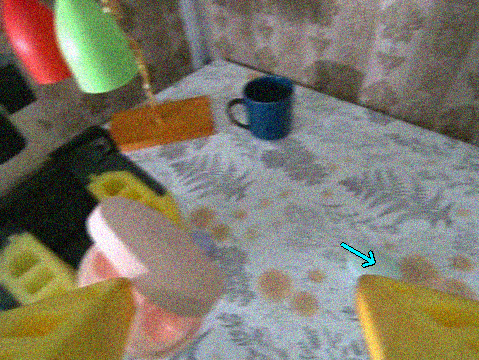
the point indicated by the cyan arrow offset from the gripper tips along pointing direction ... 19.4 centimeters
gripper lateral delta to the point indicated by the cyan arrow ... right by 15.4 centimeters
